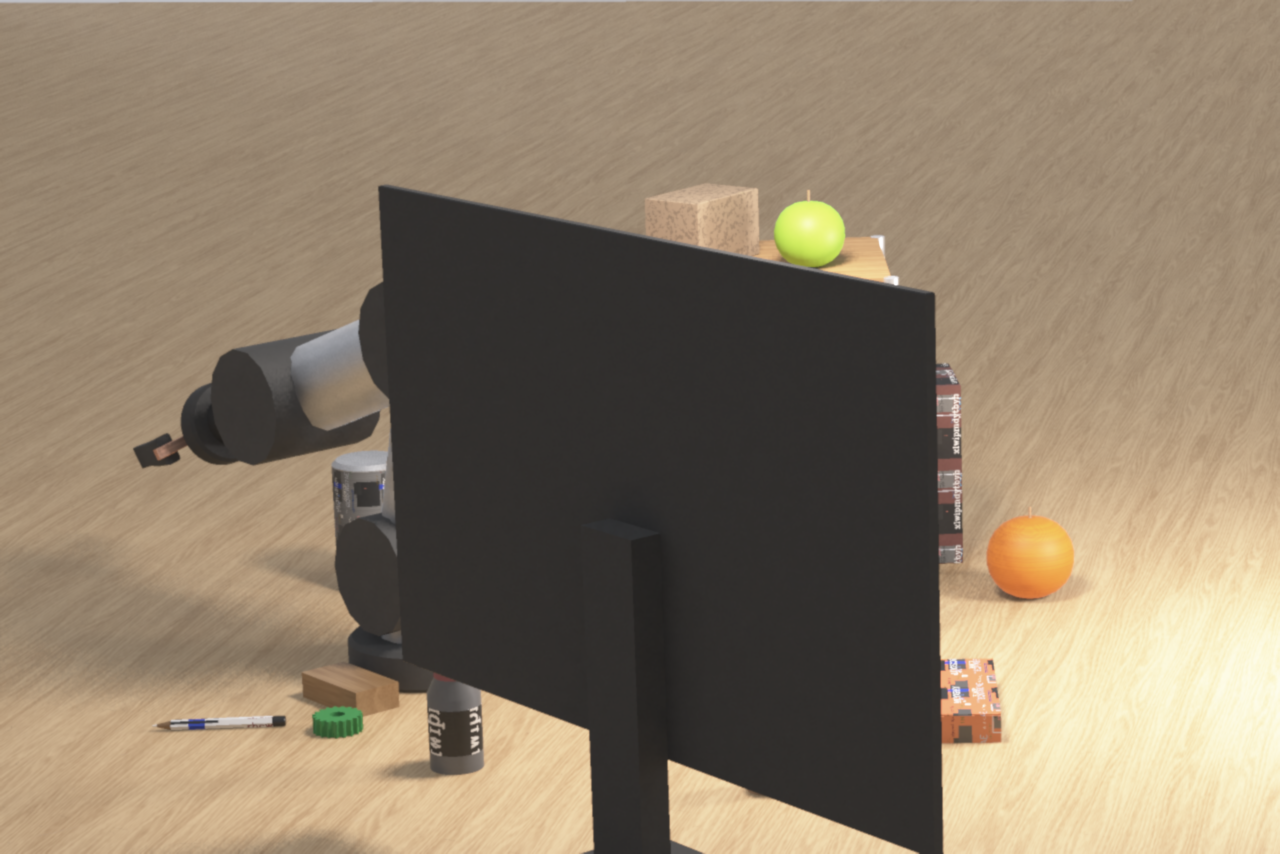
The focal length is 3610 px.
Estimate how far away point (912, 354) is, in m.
2.194
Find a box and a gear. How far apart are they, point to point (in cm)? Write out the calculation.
Box: pixel (707, 217), depth: about 307.3 cm
Gear: pixel (337, 722), depth: about 290.8 cm
Difference in the image plane: about 51.3 cm
Depth difference = 307.3 - 290.8 = 16.5 cm
Total distance = sqrt(difference in the image plane^2 + depth difference^2) = sqrt(51.3^2 + 16.5^2) = 53.9 cm
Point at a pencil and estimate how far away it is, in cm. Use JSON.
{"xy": [223, 723], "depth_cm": 294.1}
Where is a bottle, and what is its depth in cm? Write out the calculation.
Position in the image: (454, 727)
Edge pixels: (428, 724), (482, 722)
Span in pixels = sqrt((482 - 428)^2 + (724 - 722)^2) = 54 px
Actual span: about 4.2 cm
Distance = focal length * actual span / span in pixels = 3610 * 4.2 / 54 = 280.8 cm
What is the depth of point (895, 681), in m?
2.260
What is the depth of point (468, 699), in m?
2.803
